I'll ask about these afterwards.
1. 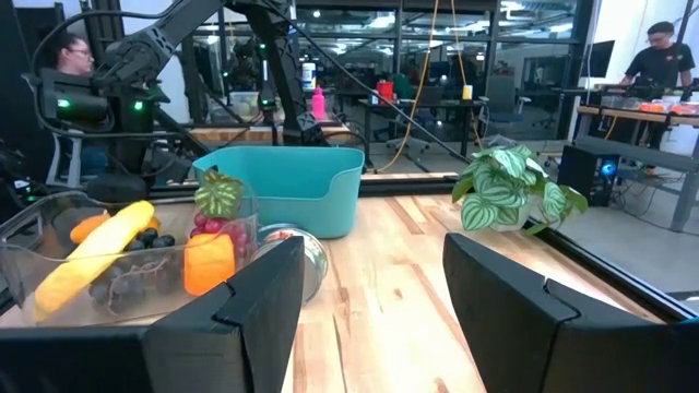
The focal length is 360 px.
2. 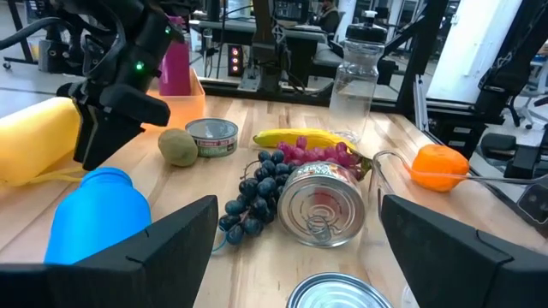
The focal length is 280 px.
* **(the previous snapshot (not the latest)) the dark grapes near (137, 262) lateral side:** left
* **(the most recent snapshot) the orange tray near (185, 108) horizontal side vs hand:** left
